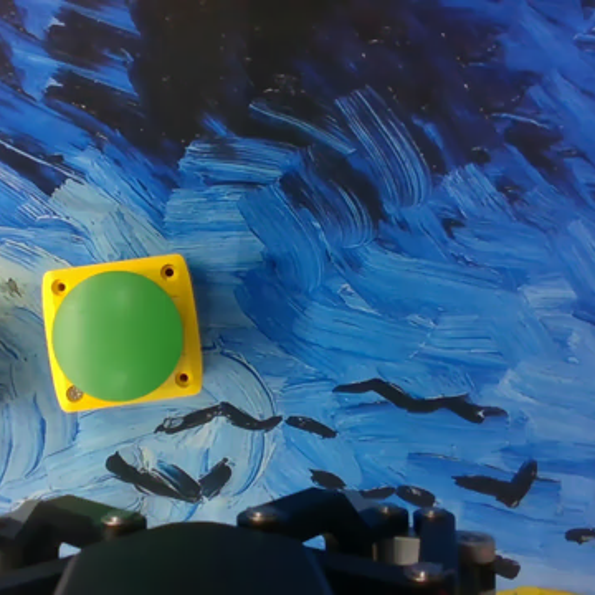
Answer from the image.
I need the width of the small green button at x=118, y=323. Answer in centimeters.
Approximately 5.9 centimeters.
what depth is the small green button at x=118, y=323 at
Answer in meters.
Approximately 0.339 meters.
